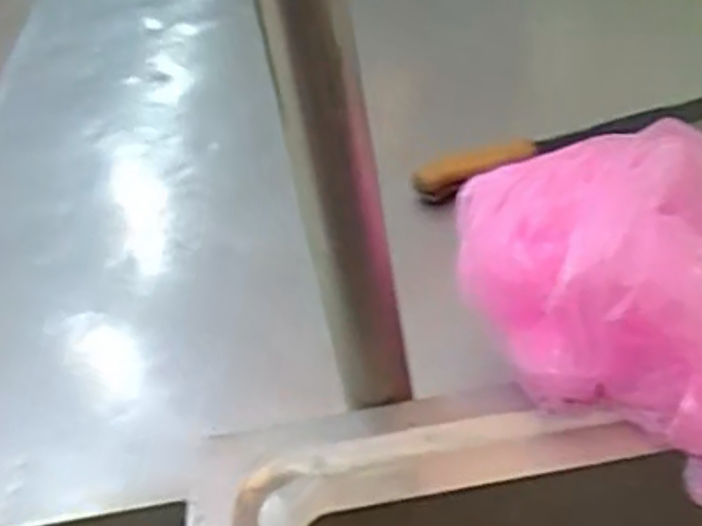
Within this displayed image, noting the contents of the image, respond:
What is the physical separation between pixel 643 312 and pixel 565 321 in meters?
0.054

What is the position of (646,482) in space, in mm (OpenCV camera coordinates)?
(195, 145, 652)

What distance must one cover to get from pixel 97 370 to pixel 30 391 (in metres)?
0.107

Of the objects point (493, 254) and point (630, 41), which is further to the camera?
point (630, 41)

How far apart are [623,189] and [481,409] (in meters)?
0.176

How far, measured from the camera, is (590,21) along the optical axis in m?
1.385

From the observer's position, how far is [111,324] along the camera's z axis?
1.451m

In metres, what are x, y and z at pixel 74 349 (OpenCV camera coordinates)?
(-0.390, 0.121, 1.475)

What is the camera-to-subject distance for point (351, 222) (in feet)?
2.101

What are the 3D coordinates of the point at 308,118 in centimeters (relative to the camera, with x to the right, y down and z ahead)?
(-2.4, -8.5, 58.8)

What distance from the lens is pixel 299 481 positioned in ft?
2.196

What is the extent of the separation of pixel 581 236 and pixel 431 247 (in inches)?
12.95

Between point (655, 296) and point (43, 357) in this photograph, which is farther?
point (43, 357)

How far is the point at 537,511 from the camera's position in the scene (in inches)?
25.92

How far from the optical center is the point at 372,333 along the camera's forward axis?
0.679 meters

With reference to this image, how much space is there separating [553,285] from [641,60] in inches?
25.65

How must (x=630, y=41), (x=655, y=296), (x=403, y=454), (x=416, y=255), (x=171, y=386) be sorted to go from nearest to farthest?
(x=655, y=296), (x=403, y=454), (x=416, y=255), (x=630, y=41), (x=171, y=386)

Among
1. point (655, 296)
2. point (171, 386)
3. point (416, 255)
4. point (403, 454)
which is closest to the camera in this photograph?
point (655, 296)

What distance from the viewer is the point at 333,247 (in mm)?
657

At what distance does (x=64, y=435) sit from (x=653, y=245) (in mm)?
1092

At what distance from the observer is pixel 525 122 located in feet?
4.809

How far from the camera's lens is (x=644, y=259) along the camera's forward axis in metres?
0.614

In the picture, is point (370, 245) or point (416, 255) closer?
point (370, 245)
